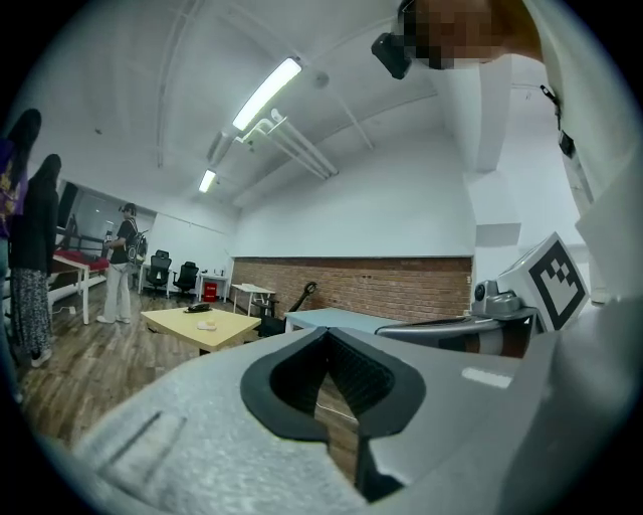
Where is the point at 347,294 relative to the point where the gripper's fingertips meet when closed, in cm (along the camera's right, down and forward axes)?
(29.3, 47.7, 175.5)

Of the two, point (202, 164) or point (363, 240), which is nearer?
point (363, 240)

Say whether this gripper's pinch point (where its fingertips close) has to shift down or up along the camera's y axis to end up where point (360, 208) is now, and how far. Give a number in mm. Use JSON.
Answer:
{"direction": "up", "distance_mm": 613}

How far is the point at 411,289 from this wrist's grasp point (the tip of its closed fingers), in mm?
1607

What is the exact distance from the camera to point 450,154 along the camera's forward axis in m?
1.227

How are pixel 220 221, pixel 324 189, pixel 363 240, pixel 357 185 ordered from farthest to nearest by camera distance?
pixel 220 221 → pixel 324 189 → pixel 357 185 → pixel 363 240

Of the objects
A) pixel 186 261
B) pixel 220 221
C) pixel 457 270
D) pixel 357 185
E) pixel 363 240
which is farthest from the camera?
pixel 220 221

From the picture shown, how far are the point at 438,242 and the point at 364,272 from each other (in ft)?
2.878

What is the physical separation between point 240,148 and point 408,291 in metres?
3.129

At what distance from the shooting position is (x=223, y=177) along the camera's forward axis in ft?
9.689

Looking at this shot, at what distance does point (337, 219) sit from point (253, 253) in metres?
2.366

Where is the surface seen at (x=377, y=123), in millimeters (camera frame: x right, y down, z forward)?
(724, -1738, 1601)

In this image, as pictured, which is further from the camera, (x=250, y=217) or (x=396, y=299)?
(x=250, y=217)

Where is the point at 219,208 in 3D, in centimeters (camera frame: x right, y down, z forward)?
(-337.0, -142.1, 425.2)

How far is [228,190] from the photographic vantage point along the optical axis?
3701 millimetres

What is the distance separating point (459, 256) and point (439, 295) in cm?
40.8

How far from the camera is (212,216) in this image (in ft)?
13.410

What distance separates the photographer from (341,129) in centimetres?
175.8

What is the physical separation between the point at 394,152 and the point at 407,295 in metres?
1.801

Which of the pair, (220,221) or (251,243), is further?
(220,221)

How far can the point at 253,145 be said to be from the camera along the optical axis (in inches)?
76.47

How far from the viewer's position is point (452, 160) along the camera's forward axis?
3.970 ft

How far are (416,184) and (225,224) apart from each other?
204.95 inches

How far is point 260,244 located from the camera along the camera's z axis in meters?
3.294

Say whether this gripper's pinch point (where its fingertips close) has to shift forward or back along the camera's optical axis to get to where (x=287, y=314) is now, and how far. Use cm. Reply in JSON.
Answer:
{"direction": "forward", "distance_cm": 121.6}

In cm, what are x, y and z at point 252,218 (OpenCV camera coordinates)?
(-197.5, -94.3, 395.2)

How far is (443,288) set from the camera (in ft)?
3.965
